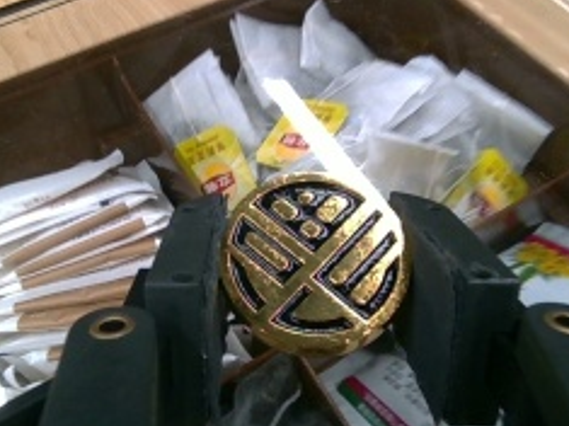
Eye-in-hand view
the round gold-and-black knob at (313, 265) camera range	3 inches.
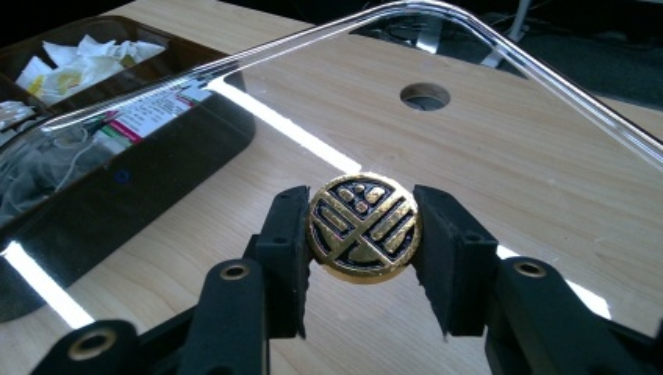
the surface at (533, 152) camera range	11 inches.
